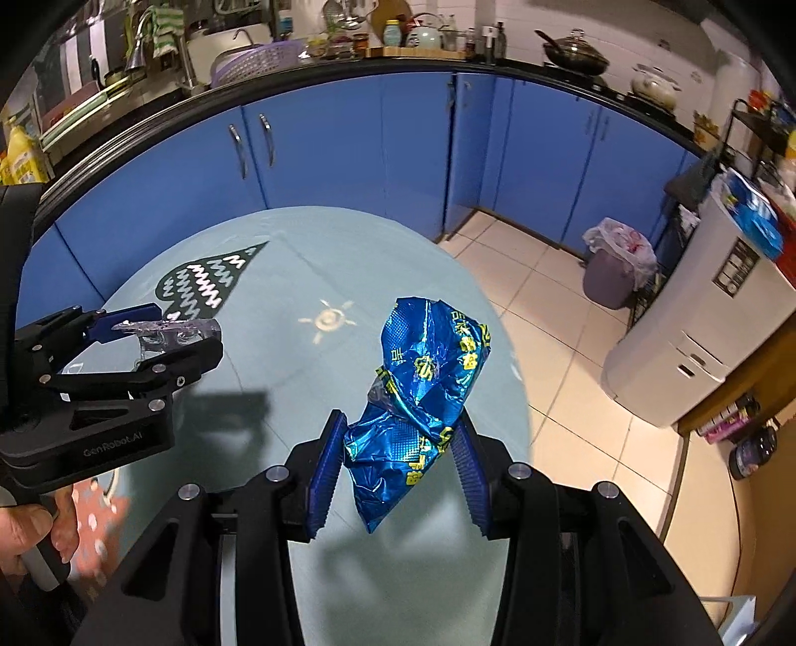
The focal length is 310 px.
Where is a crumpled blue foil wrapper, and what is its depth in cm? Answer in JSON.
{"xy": [423, 391], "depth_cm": 10.7}
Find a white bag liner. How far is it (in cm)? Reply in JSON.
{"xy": [644, 263], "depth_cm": 85.2}
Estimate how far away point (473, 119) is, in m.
0.948
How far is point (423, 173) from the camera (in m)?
0.928
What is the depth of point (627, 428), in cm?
76.6
